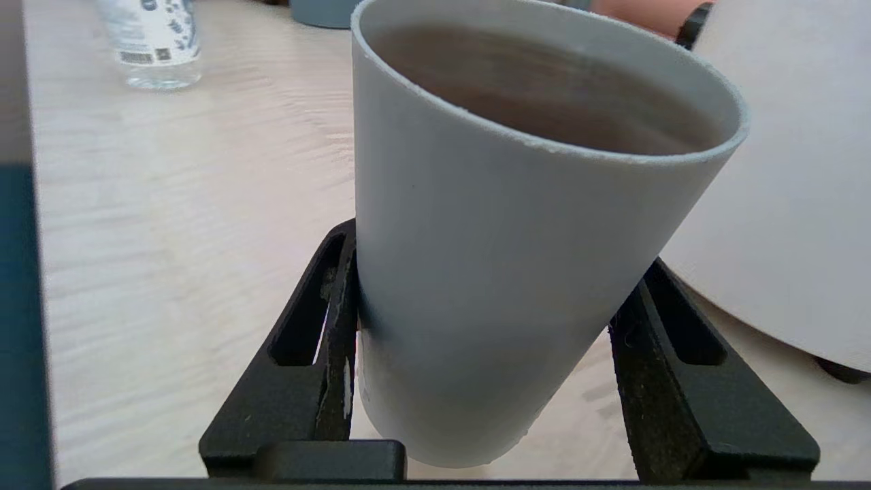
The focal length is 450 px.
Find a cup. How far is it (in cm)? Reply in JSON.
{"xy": [518, 222], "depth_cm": 5.7}
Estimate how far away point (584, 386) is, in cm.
20.1
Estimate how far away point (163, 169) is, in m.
0.29
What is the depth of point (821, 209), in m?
0.18
